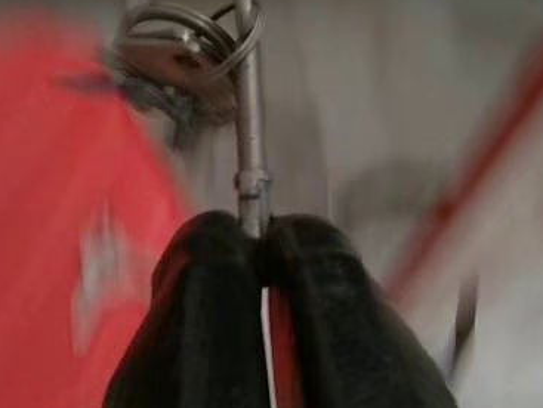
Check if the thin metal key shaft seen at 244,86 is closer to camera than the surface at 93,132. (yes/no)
Yes
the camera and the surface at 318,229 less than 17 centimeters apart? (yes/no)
Yes
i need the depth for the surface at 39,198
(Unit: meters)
0.332
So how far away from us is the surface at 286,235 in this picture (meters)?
0.086
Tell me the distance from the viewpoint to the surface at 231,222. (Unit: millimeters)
88
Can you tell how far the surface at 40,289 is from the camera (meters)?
0.302
